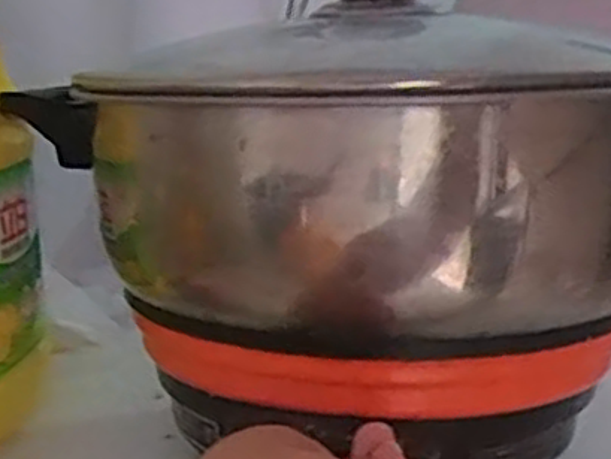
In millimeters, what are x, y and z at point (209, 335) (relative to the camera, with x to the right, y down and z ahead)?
(-41, 45, 406)

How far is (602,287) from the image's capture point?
40.8 centimetres

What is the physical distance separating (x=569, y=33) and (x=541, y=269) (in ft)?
3.98

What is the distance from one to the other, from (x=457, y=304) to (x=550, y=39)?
1226 millimetres

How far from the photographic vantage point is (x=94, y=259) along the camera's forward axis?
80.4 cm

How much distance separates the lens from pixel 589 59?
1531 millimetres

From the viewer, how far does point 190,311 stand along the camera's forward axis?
0.42 metres

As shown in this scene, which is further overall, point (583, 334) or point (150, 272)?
point (150, 272)

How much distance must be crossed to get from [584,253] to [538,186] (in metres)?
0.03

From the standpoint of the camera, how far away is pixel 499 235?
418 mm

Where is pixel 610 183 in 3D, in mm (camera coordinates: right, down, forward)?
(123, -18, 412)

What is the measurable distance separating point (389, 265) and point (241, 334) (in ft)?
0.23

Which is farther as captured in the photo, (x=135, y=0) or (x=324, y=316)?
(x=135, y=0)

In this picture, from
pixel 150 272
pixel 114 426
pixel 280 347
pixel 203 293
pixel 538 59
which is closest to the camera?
pixel 280 347

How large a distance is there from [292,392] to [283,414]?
0.038 ft

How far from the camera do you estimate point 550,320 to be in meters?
0.40

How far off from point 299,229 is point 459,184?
7.0 centimetres

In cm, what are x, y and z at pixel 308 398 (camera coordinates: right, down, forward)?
(0.1, 6.9, 39.0)

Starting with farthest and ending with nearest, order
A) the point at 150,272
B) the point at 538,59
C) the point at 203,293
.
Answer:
the point at 538,59
the point at 150,272
the point at 203,293

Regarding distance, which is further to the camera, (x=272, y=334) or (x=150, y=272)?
(x=150, y=272)

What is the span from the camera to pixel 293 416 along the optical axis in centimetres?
39.2

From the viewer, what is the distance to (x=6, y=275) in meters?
0.50

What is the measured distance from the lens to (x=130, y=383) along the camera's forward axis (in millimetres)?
621
